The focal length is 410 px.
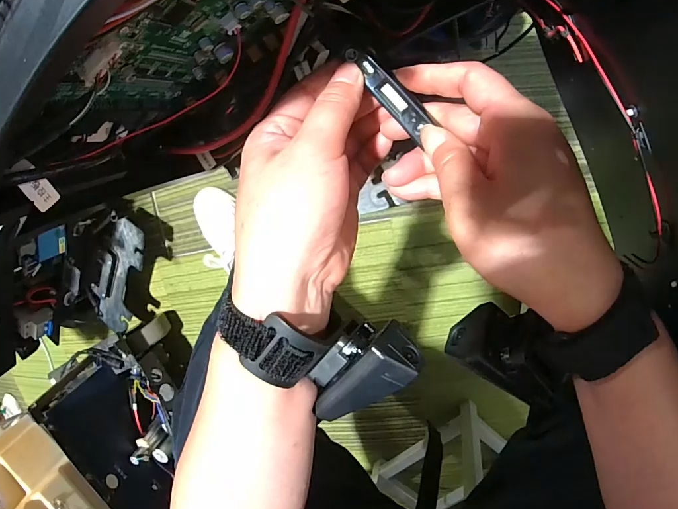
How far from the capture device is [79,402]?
59.5 centimetres

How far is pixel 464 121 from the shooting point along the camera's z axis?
0.628 ft

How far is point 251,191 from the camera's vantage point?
18.0cm

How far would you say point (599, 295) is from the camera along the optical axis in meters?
0.135

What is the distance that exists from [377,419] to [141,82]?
30.32 inches

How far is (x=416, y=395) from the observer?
0.762 meters

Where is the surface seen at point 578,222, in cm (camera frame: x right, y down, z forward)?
(9.0, -1.3, 13.5)

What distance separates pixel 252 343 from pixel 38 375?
137.9cm

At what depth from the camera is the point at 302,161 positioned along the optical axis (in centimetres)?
17.4

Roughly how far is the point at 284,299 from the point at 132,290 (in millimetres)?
781

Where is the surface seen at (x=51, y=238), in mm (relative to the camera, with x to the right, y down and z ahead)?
(-503, -36, 581)

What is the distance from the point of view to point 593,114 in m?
0.278

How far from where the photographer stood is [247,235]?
179 mm

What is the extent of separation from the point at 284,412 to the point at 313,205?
107mm

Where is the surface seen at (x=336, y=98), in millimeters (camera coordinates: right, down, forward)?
(-2, -75, 185)

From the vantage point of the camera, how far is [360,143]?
241mm
